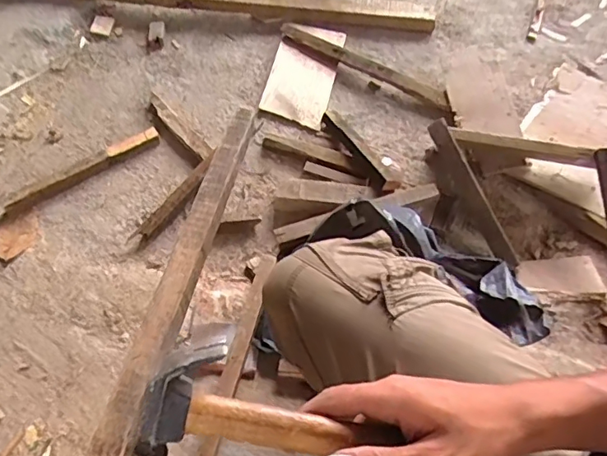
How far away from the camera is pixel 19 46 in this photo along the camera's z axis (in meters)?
1.110

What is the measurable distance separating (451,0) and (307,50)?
36.9 cm

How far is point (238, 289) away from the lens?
83.8cm

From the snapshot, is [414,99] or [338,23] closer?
[414,99]

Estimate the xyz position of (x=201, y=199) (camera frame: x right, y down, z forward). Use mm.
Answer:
(-94, -26, 495)

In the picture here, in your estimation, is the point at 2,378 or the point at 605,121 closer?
the point at 2,378

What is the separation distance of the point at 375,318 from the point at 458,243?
45.3cm

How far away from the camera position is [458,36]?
1.191 meters

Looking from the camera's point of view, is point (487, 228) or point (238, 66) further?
point (238, 66)

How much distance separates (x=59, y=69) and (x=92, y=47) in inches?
3.45

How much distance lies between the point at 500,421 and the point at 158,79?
973 millimetres

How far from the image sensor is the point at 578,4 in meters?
1.268

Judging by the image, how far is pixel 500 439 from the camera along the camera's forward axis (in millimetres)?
322

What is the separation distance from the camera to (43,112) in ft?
3.424

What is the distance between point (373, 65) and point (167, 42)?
0.444 m

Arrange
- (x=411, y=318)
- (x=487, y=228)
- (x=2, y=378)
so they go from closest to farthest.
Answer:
(x=411, y=318) → (x=2, y=378) → (x=487, y=228)

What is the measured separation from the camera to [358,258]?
57.4 cm

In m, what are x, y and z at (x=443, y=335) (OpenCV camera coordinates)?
(0.126, 0.097, 0.484)

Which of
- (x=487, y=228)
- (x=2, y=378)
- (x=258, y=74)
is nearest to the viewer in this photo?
(x=2, y=378)

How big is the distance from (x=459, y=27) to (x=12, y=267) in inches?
39.98

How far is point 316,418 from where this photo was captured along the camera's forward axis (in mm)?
342

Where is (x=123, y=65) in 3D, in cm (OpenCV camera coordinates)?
(-37.6, -34.0, 112.5)

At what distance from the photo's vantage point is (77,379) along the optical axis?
757mm
